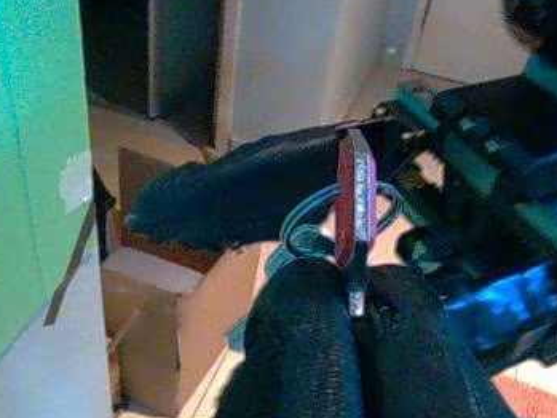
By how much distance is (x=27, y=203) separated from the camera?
395mm

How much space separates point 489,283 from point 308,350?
0.265ft

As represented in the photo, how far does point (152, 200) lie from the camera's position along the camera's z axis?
0.181 metres

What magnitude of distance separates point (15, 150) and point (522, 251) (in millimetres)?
302

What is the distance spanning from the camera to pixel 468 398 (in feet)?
0.209

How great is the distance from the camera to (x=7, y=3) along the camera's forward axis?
33.0 cm

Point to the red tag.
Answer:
(351, 185)

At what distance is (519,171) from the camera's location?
5.13 inches

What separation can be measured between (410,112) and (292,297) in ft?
0.309

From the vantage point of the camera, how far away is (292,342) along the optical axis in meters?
0.071

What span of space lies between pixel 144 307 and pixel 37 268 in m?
0.464

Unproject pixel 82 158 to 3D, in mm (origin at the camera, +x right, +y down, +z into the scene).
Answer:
(-133, -33, 447)

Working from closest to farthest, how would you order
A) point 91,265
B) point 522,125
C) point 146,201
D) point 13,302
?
point 522,125
point 146,201
point 13,302
point 91,265

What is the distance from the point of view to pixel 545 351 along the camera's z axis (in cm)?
15.1

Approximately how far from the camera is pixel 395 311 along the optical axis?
0.079m

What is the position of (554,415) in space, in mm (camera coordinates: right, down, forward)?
(474, 356, 1088)

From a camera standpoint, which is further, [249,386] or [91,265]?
[91,265]

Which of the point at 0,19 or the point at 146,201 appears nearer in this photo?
the point at 146,201
